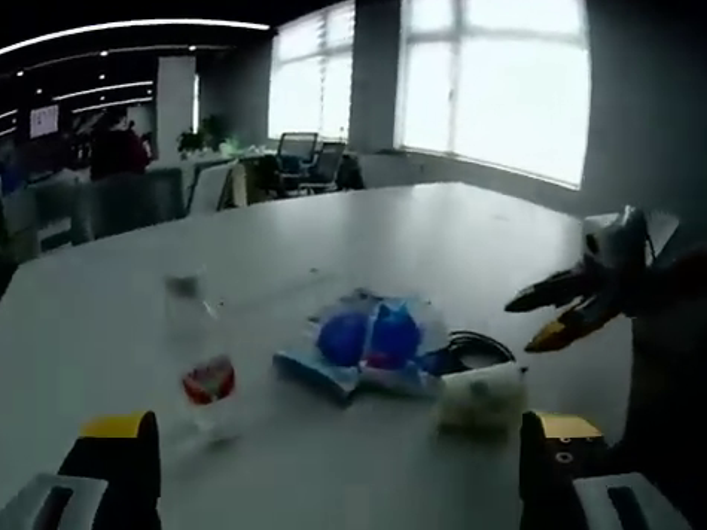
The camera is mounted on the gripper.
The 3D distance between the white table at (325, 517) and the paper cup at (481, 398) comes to 7.6 inches.
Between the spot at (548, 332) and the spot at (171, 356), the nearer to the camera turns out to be the spot at (548, 332).
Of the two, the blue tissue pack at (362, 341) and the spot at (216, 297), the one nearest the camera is the blue tissue pack at (362, 341).
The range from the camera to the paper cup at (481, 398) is 11.3 inches.
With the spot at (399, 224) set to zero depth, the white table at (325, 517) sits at -24.8 inches.
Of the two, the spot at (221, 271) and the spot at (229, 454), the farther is the spot at (221, 271).
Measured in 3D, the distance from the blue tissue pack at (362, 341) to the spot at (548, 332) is 8.7 inches.
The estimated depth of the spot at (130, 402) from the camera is 11.1 inches.
